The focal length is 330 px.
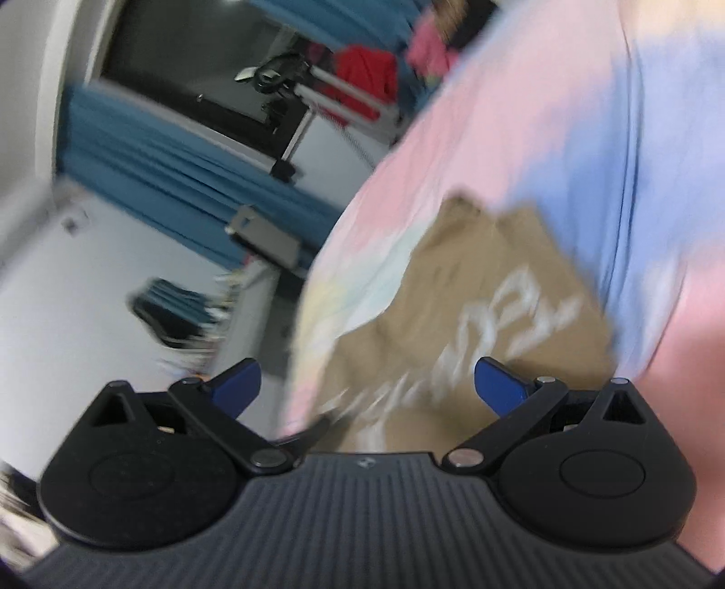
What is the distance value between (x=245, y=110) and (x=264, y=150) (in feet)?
0.85

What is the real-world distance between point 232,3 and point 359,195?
1.52 m

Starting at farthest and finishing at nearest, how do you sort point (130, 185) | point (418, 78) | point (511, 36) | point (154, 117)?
1. point (130, 185)
2. point (154, 117)
3. point (418, 78)
4. point (511, 36)

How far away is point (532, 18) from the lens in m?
0.32

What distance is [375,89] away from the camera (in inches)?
44.07

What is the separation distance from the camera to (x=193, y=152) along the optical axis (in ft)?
4.96

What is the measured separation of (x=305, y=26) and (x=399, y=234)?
1.27m

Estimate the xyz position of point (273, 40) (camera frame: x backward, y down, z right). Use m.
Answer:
(-1.355, -1.210, -0.474)

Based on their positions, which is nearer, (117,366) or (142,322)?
(117,366)

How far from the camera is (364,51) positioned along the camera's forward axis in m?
1.01

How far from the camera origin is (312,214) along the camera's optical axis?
1.77m

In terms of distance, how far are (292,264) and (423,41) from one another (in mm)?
1079

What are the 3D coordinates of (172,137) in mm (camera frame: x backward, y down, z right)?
(-1446, -739, -1017)

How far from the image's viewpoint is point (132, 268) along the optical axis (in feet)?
5.12

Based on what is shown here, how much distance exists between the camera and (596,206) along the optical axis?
0.623 feet

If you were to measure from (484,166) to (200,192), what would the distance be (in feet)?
5.80

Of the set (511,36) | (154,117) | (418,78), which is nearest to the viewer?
(511,36)

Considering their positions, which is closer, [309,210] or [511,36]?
[511,36]

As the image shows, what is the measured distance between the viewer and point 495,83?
13.38 inches

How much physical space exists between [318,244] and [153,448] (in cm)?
185.5

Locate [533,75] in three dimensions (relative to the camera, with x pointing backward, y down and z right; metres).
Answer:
(-0.290, -0.224, 0.185)

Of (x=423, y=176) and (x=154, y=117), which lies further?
(x=154, y=117)

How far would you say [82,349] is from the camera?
3.722 feet
